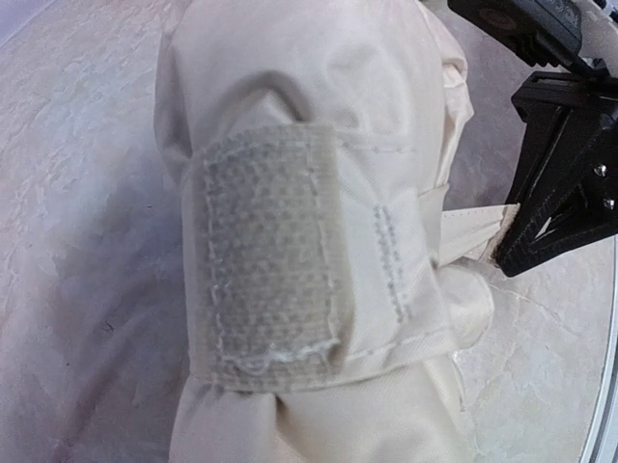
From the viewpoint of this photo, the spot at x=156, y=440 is one hundred thirty-nine millimetres away.
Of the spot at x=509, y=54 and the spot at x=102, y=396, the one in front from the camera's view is the spot at x=102, y=396.
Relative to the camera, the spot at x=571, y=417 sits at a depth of one hundred forty-eight millimetres.
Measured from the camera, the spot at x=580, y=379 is one hundred fifty-seven millimetres away.
